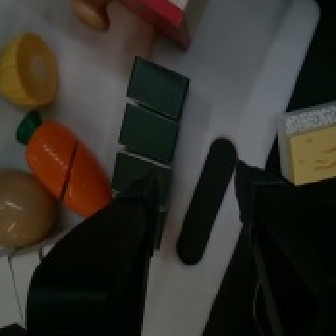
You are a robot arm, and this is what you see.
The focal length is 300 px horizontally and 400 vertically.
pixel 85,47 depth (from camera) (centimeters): 20.7
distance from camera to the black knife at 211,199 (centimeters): 20.6
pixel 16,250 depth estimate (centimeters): 20.4
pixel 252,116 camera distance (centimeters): 19.8
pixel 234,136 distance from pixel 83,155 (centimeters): 9.9
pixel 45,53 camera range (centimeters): 20.3
